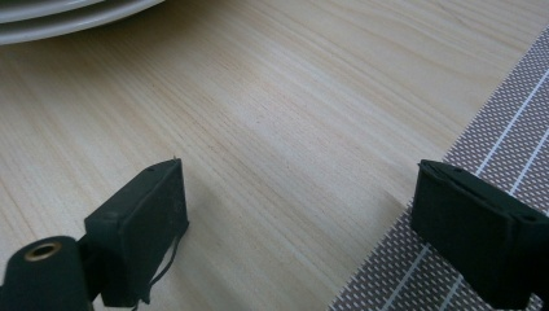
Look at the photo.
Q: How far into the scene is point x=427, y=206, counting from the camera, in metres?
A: 0.079 metres
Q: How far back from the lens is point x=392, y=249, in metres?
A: 0.097 metres
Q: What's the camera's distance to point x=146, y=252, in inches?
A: 2.6 inches
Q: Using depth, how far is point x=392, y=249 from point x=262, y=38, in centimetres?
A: 11.7 centimetres
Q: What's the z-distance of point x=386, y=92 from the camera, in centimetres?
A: 13.0 centimetres
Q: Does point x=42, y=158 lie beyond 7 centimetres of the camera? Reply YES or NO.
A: YES
